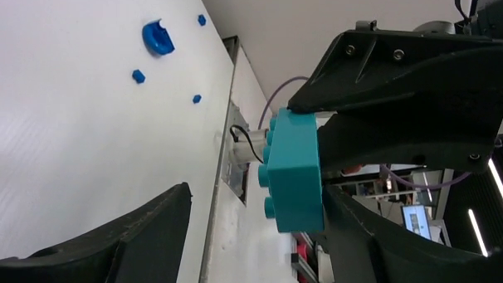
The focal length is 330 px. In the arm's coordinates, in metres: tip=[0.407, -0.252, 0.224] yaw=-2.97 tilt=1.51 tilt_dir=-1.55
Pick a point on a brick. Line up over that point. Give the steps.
Brick: at (294, 171)
Spot straight below the gripper: left of the picture
Gap right in the picture ≈ -0.020 m, after correcting for the viewing angle (in raw pixels, the point is right of the landing spot)
Gap up in the picture ≈ -0.005 m
Picture right, in the arm's axes = (cos(yaw), sin(yaw)) = (cos(-2.97), sin(-2.97)) = (-0.985, -0.171)
Picture up, in the arm's axes = (-sin(yaw), cos(yaw)) = (0.171, -0.985)
Move = gap right × picture right + gap up × picture up = -0.020 × (-0.985, -0.171) + (-0.005) × (0.171, -0.985) = (0.019, 0.008) m
New position = tip + move = (0.407, -0.252) + (0.019, 0.008) = (0.426, -0.244) m
Length of the move = √(0.019² + 0.008²) = 0.021 m
Lined up before moving (within 0.02 m)? 0.021 ≥ 0.02, so no
